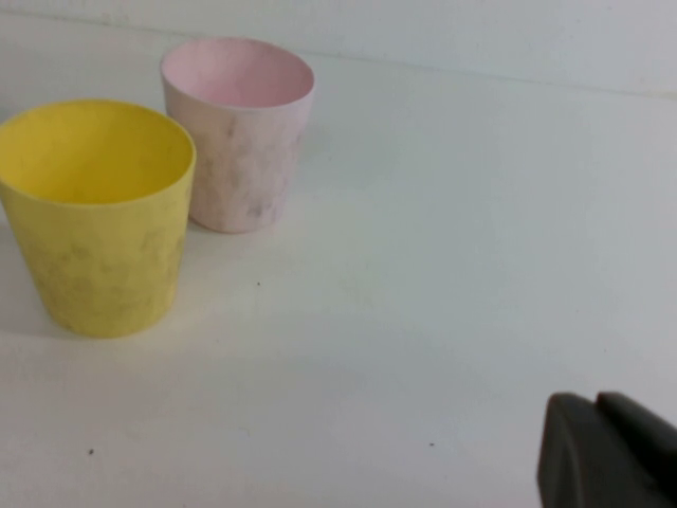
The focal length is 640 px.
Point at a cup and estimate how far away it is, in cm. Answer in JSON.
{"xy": [97, 171], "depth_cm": 29.5}
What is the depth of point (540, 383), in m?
0.32
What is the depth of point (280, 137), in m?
0.32
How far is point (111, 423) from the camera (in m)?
0.26
